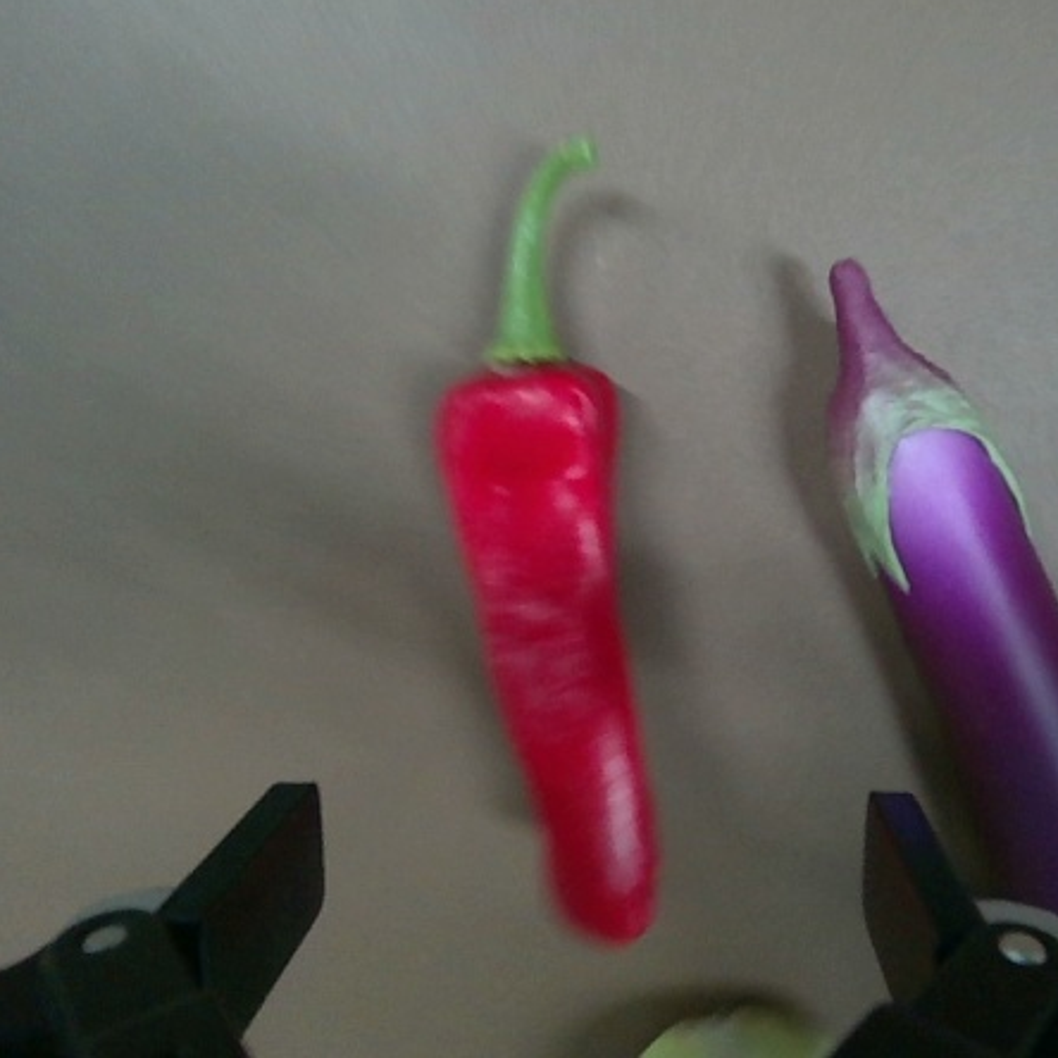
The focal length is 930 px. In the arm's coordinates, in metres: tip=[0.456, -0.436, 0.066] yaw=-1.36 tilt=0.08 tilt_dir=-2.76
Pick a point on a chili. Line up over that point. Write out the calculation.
Chili: pixel (554, 630)
Spot straight below the gripper: (603, 750)
Gap right in the picture: about -0.010 m
Gap up in the picture: about 0.028 m
Picture right, in the arm's axes = (cos(yaw), sin(yaw)) = (cos(-1.36), sin(-1.36)) = (0.209, -0.978)
Picture up, in the arm's axes = (-sin(yaw), cos(yaw)) = (0.978, 0.209)
Move = gap right * picture right + gap up * picture up = -0.010 * (0.209, -0.978) + 0.028 * (0.978, 0.209) = (0.025, 0.016) m
Target = tip + move = (0.456, -0.436) + (0.025, 0.016) = (0.481, -0.420) m
Distance to move = sqrt(0.025^2 + 0.016^2) = 0.030 m
Already lined up (within 0.02 m)? 0.030 >= 0.02, so no
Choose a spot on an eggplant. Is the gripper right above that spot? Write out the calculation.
Eggplant: pixel (1002, 656)
Spot straight below the gripper: (603, 750)
Gap right in the picture: about 0.084 m
Gap up in the picture: about 0.021 m
Picture right, in the arm's axes = (cos(yaw), sin(yaw)) = (cos(-1.36), sin(-1.36)) = (0.209, -0.978)
Picture up, in the arm's axes = (-sin(yaw), cos(yaw)) = (0.978, 0.209)
Move = gap right * picture right + gap up * picture up = 0.084 * (0.209, -0.978) + 0.021 * (0.978, 0.209) = (0.038, -0.078) m
Target = tip + move = (0.456, -0.436) + (0.038, -0.078) = (0.494, -0.514) m
Distance to move = sqrt(0.038^2 + (-0.078)^2) = 0.087 m
Lined up (within 0.02 m)? 0.087 >= 0.02, so no
